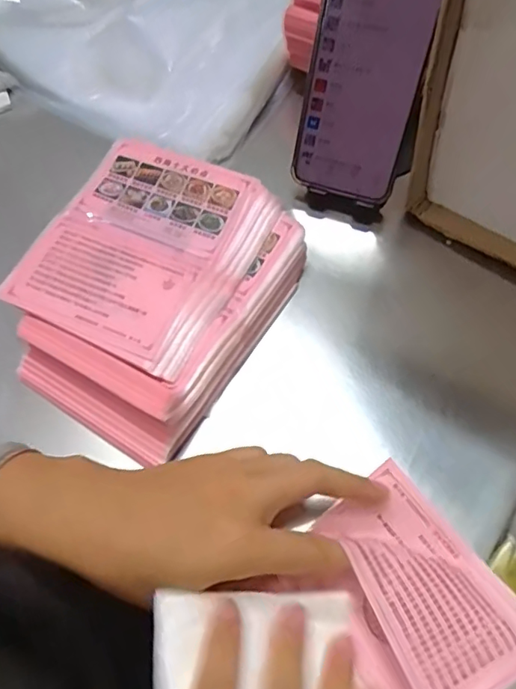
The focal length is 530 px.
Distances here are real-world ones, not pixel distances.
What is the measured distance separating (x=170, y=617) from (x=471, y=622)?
5.70 inches

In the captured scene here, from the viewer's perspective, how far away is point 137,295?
1.105 ft

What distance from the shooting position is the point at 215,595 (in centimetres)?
25.4

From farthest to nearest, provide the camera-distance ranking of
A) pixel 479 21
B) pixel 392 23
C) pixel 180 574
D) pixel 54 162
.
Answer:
pixel 54 162
pixel 392 23
pixel 479 21
pixel 180 574

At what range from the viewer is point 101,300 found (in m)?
0.339

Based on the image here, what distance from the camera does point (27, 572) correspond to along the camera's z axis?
1.392 feet

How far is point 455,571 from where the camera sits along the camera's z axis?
287 millimetres

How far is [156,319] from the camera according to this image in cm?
33.1

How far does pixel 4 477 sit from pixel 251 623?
0.455 ft

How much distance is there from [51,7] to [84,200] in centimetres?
26.2

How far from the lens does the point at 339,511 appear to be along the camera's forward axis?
0.986 ft

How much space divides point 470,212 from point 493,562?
9.04 inches

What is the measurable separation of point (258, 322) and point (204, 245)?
65mm

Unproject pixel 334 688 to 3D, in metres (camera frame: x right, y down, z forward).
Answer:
(0.034, 0.153, 0.247)

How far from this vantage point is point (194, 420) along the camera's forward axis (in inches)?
12.92

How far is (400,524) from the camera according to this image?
0.301 metres

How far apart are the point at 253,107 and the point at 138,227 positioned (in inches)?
6.34

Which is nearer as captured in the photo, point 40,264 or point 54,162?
point 40,264

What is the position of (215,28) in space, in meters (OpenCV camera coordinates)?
(-0.041, -0.307, 0.502)

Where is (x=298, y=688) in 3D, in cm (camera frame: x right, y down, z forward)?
(1.8, 15.2, 24.5)

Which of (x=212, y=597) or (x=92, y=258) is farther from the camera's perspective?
(x=92, y=258)

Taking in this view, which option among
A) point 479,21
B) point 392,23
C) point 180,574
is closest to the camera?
point 180,574

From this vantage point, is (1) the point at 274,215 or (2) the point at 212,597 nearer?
(2) the point at 212,597
